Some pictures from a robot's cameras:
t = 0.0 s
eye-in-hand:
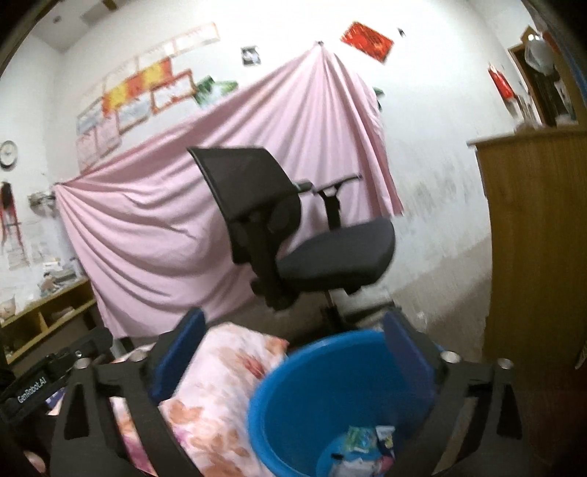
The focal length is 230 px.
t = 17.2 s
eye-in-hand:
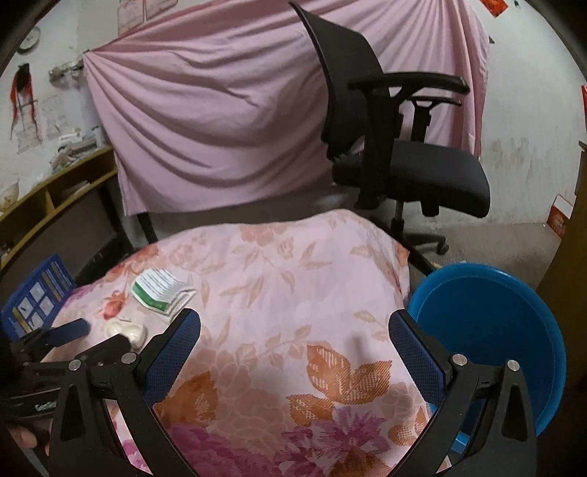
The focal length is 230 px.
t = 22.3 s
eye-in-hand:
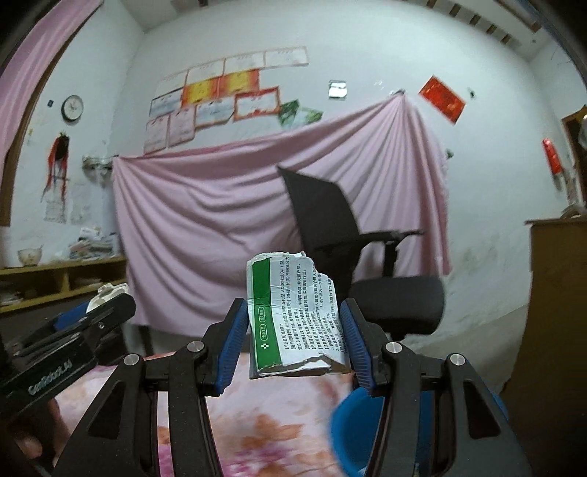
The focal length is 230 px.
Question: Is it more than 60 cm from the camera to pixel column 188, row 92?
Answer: yes

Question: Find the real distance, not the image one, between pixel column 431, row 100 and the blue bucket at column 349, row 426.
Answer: about 171.3 cm

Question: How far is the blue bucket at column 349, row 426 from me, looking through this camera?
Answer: about 24.5 cm

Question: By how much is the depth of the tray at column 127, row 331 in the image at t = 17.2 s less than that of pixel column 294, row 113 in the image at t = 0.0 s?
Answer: 82.9 cm

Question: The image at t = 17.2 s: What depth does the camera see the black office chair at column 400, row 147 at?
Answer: about 59.0 cm

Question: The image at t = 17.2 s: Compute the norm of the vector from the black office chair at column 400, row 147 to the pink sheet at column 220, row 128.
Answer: about 68.9 cm

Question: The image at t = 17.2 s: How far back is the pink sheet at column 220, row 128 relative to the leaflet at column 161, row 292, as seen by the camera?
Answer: about 60.3 cm

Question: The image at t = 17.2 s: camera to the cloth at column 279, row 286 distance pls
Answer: about 19.5 cm

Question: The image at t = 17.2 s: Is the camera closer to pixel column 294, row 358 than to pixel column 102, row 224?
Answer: yes

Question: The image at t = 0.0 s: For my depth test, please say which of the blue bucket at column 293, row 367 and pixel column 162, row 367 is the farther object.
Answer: the blue bucket at column 293, row 367

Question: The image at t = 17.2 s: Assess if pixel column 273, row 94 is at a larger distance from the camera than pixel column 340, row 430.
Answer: yes

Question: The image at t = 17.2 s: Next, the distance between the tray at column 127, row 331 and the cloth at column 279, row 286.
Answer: about 15.3 cm

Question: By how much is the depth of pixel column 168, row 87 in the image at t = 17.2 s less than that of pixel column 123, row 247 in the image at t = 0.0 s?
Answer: 26.0 cm

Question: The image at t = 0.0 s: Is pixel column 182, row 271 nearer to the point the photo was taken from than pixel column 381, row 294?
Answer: yes

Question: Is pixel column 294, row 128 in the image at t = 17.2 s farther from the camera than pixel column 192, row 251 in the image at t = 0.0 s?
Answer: no

